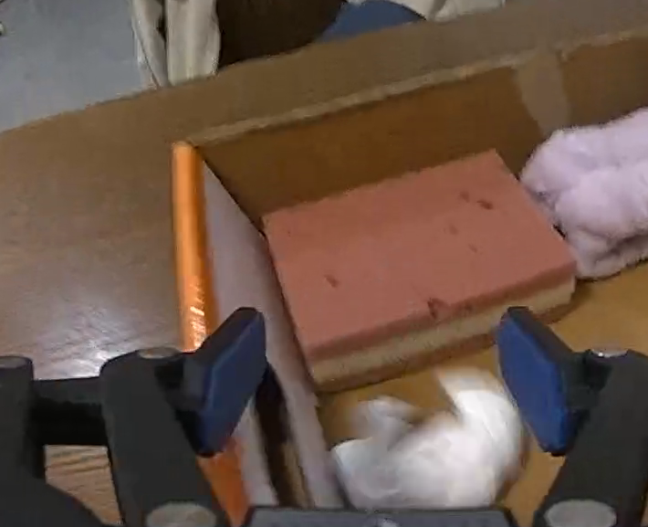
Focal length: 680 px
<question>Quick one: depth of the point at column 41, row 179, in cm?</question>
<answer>Roughly 36.4 cm from the viewpoint.</answer>
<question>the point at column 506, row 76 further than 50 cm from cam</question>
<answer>No</answer>
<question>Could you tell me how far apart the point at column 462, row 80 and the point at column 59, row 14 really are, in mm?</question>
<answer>Roughly 2693 mm in a straight line.</answer>
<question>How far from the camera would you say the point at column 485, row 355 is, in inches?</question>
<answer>Close to 9.4 in.</answer>
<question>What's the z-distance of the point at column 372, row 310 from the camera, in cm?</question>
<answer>The point at column 372, row 310 sits about 22.4 cm away.</answer>
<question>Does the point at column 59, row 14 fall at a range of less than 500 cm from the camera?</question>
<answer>Yes</answer>
